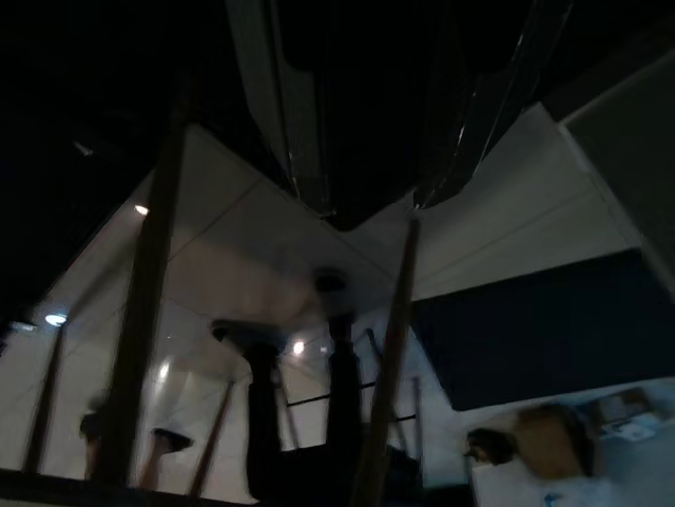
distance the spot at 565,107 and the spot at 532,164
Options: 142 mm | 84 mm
142 mm

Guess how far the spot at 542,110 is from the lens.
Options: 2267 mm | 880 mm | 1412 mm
880 mm

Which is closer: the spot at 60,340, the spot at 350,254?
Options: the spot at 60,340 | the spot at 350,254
the spot at 350,254

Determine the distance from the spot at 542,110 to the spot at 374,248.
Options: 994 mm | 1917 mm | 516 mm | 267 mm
516 mm

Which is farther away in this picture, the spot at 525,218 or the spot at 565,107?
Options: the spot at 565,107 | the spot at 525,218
the spot at 525,218

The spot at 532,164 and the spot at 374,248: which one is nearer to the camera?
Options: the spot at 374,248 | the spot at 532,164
the spot at 532,164

